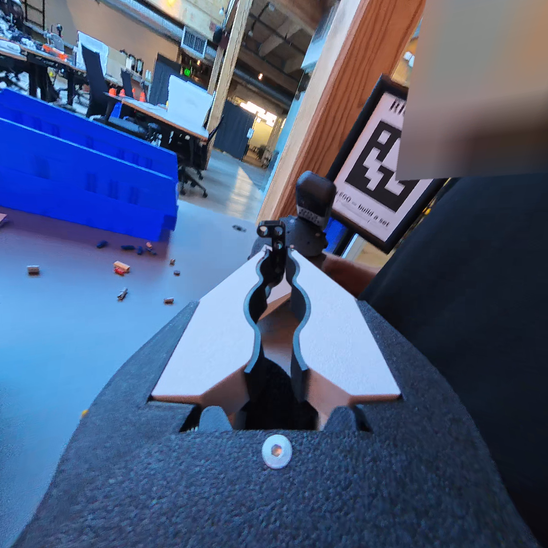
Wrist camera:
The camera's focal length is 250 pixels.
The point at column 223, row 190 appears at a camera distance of 4.27 metres.
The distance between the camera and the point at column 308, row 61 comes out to 4.37 metres.
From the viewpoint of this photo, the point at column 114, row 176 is 0.32 metres away.
